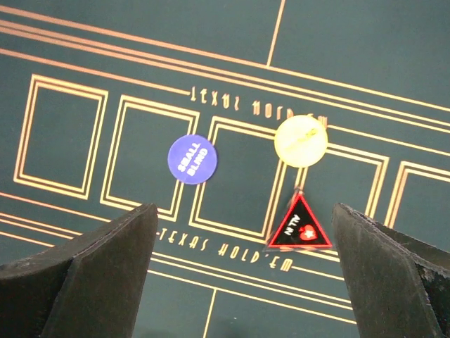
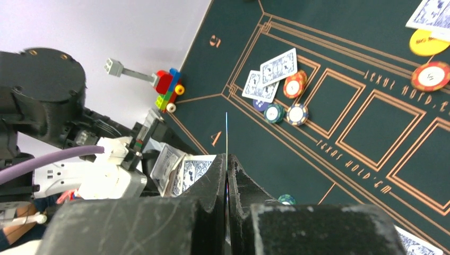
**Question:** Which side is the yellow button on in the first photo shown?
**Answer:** right

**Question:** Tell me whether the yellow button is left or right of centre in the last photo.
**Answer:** right

